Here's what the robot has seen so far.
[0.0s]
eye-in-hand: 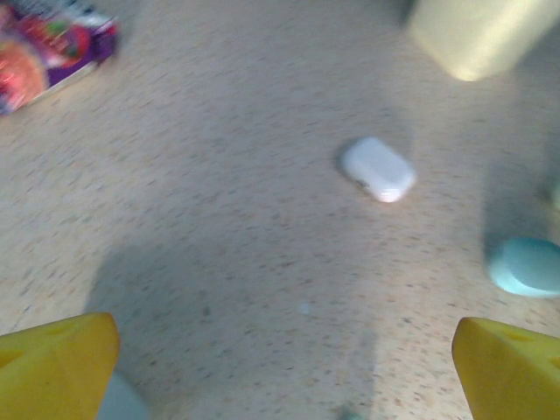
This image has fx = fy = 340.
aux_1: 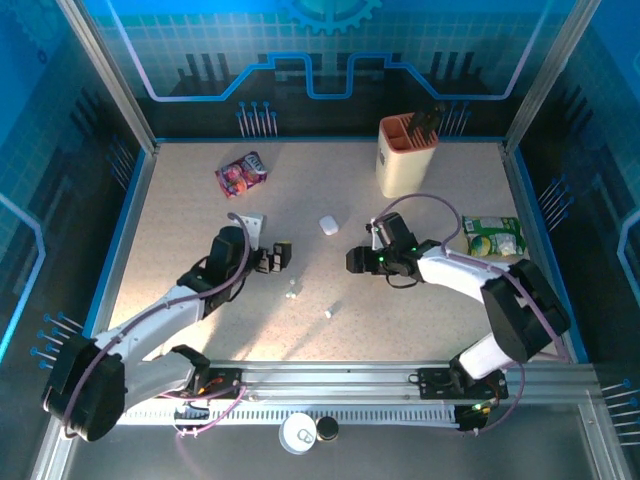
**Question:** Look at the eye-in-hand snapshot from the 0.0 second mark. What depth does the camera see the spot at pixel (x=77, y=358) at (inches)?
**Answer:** 3.0 inches.

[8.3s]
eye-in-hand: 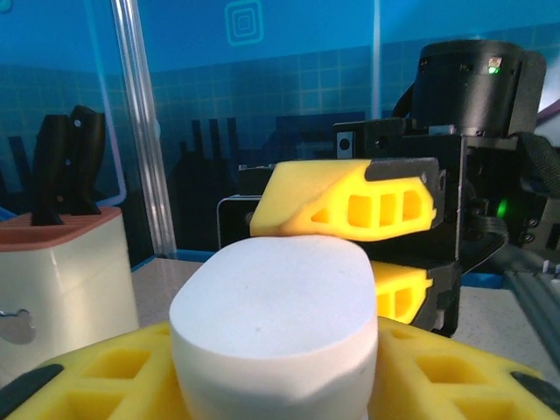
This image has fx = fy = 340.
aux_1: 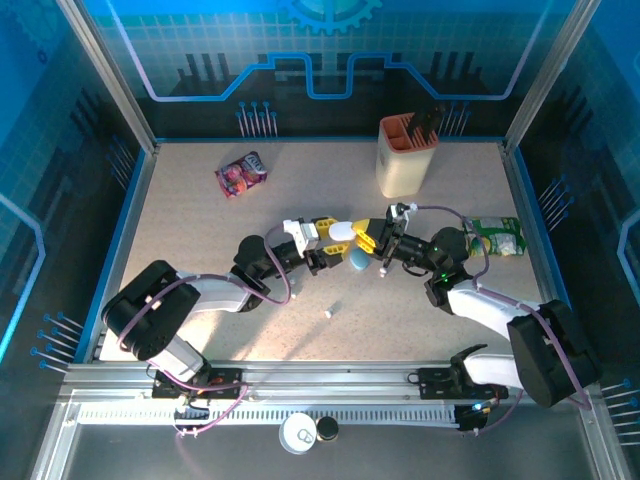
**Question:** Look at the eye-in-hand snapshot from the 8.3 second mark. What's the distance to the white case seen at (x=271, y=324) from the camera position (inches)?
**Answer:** 2.2 inches.

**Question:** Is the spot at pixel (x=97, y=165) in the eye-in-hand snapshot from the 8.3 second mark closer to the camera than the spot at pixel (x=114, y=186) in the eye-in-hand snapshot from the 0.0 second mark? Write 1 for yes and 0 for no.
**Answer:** 0

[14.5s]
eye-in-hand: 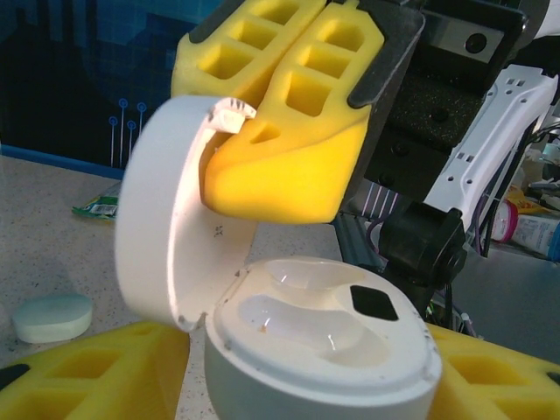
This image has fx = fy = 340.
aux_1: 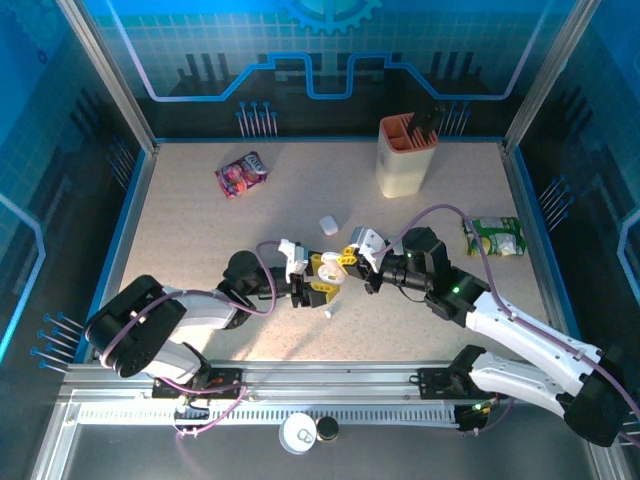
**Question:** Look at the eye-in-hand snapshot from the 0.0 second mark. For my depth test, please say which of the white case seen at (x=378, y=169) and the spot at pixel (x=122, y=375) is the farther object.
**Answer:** The white case seen at (x=378, y=169).

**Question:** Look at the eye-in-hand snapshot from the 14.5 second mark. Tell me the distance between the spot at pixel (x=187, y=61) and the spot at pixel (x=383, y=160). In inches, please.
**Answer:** 3.3 inches.

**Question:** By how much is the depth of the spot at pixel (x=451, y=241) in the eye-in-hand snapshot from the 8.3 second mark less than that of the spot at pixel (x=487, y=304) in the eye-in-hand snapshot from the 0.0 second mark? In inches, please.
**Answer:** 4.5 inches.

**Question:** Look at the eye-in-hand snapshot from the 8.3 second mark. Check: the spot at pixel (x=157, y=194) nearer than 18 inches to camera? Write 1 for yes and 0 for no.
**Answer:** 0

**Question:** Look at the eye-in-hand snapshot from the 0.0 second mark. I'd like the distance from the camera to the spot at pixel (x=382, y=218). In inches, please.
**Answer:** 10.8 inches.

